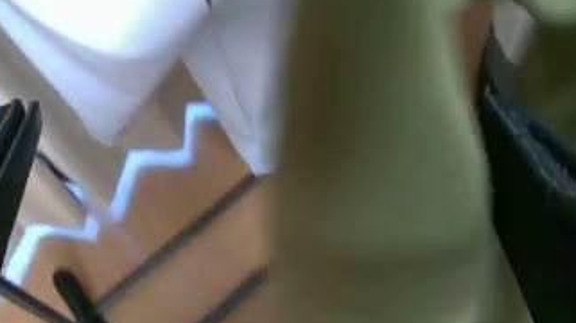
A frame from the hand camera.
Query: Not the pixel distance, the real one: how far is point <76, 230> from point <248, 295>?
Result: 37.7 centimetres.
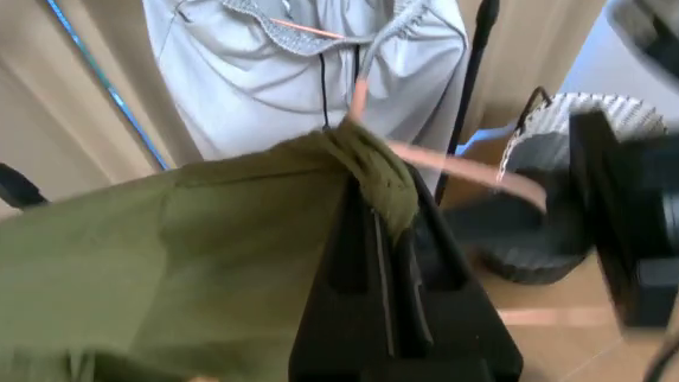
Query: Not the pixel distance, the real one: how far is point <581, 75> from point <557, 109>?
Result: 45.4 centimetres.
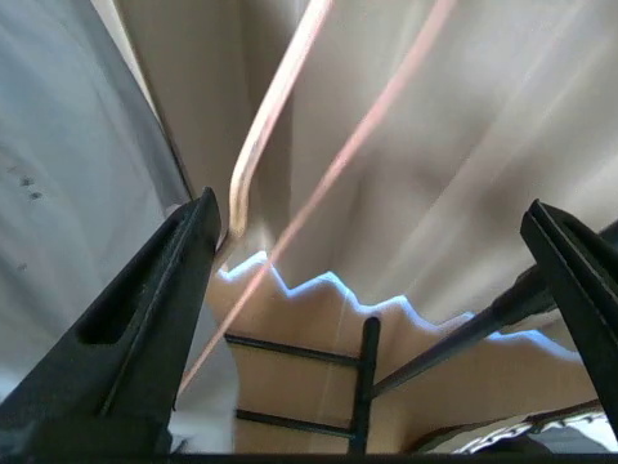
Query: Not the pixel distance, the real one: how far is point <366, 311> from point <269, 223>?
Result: 41.8 centimetres.
